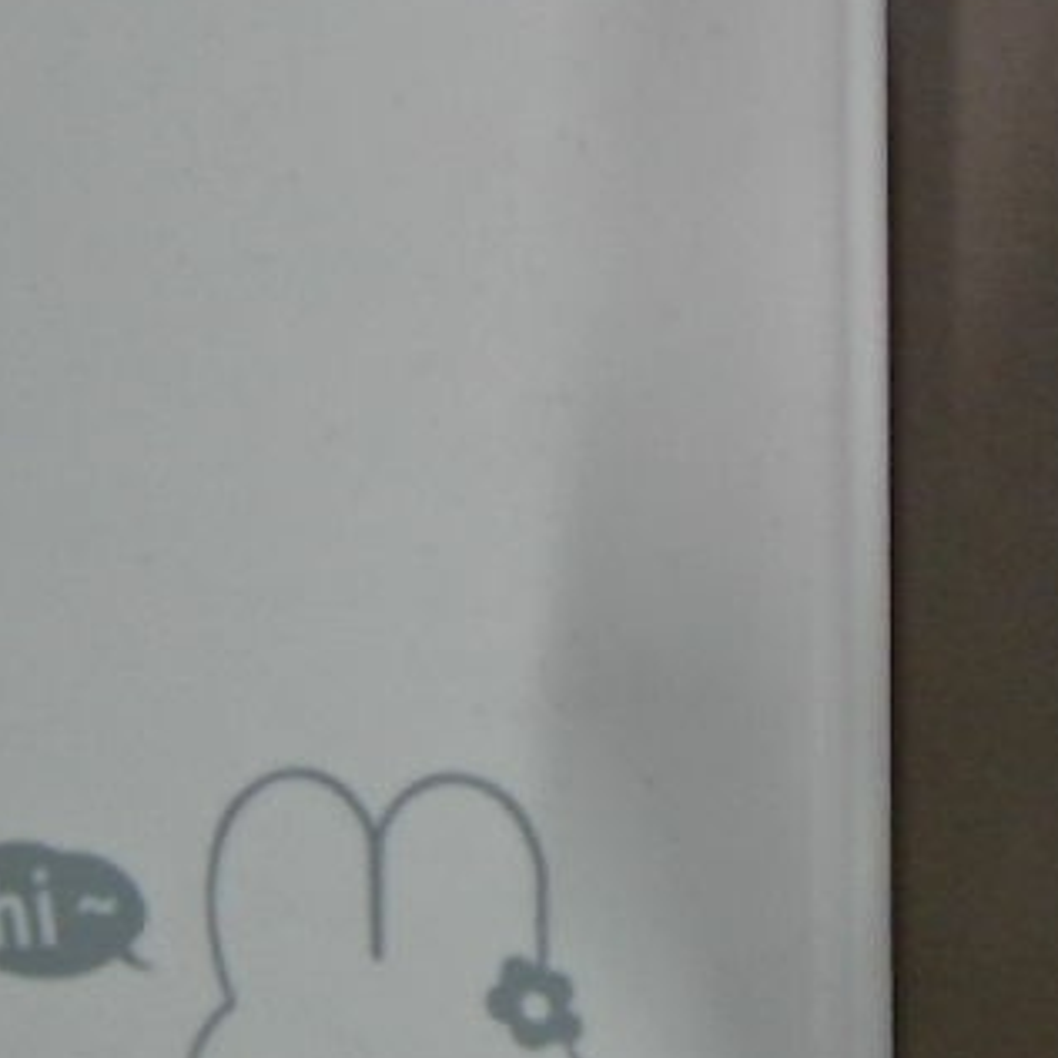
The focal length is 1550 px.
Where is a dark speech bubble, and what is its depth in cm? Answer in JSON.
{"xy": [45, 915], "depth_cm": 19.2}
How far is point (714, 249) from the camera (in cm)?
16.5
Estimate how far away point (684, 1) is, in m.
0.166
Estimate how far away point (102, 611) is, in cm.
18.8
